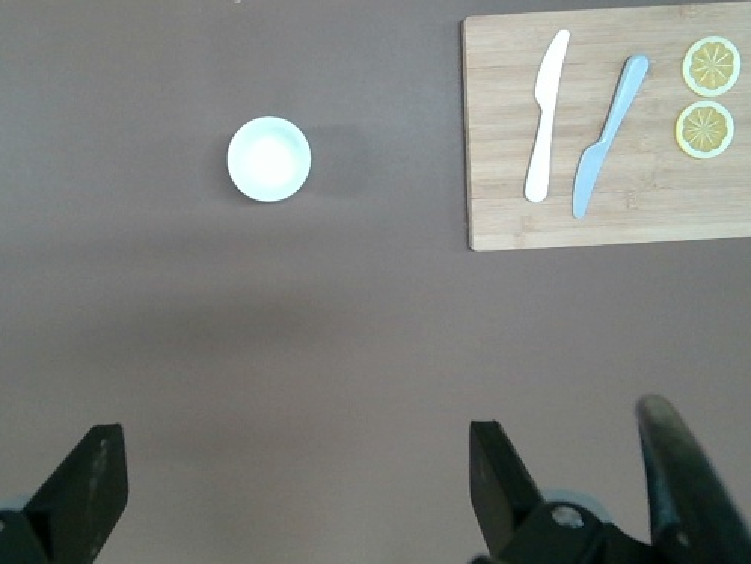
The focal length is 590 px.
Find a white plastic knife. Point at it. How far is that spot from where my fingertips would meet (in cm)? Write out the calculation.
Where the fingertips would meet: at (297, 430), depth ≈ 16.4 cm
White plastic knife: at (548, 80), depth ≈ 58.0 cm
Ahead = object depth − fingertip depth = 58.0 − 16.4 = 41.6 cm
Right of the fingertips ≈ 22.3 cm
Down from the fingertips ≈ -19.7 cm
Total distance = √(ahead² + right² + down²) = √(41.6² + 22.3² + (-19.7)²) = 51.1 cm
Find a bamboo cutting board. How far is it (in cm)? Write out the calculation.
Position in the image: (655, 193)
Edges: (625, 7), (637, 241)
Apparent size = √((637 − 625)² + (241 − 7)²) = 234 px
Actual size ≈ 23.6 cm
Distance = focal length × actual size / apparent size = 590 × 23.6 / 234 = 59.5 cm
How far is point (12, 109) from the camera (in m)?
0.61
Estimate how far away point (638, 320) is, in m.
0.62
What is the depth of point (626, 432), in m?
0.63
